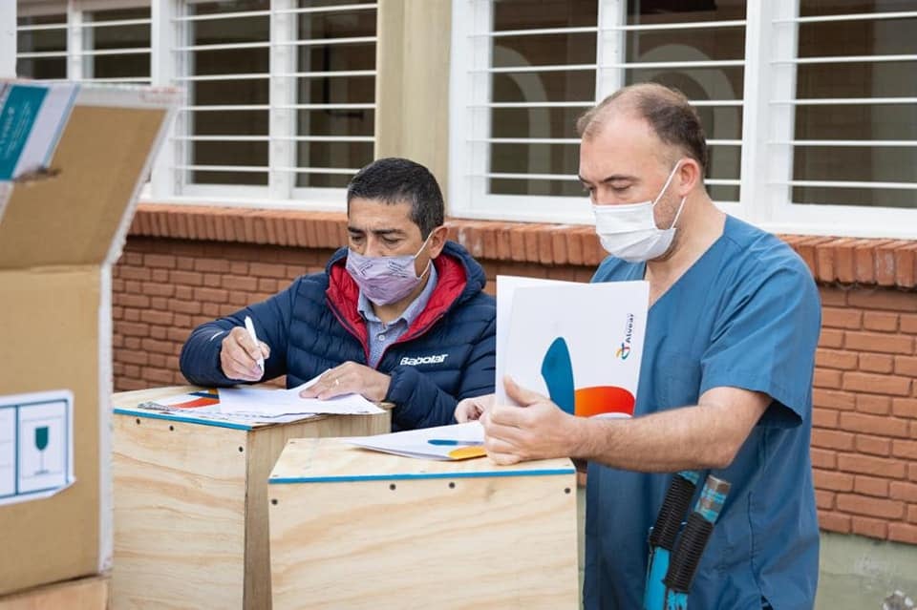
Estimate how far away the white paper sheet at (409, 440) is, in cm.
249.6
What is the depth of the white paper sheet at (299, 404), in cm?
296.5
